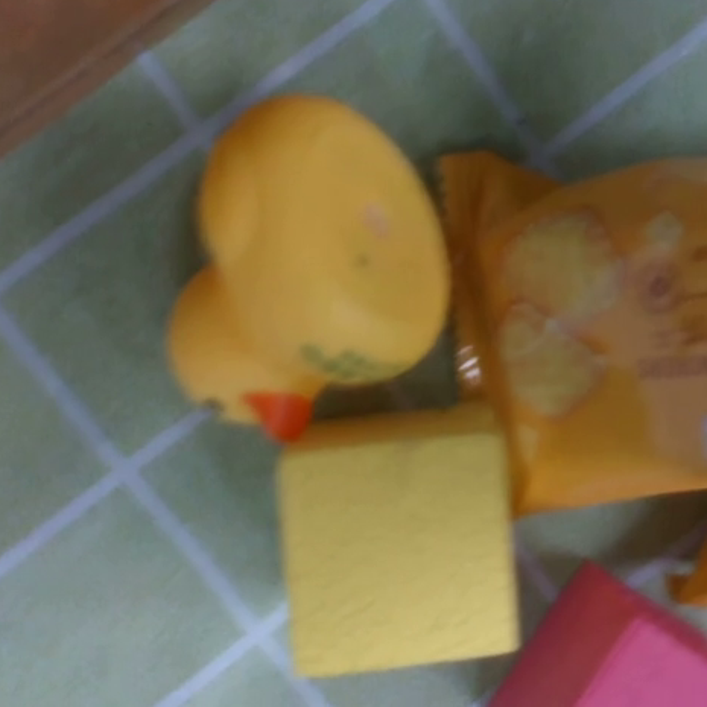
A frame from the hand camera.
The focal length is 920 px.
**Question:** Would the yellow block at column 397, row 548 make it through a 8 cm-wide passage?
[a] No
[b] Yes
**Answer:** b

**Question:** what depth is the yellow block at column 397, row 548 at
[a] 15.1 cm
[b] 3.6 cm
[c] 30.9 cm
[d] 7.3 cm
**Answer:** a

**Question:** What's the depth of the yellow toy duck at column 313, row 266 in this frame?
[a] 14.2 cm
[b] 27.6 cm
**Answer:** a

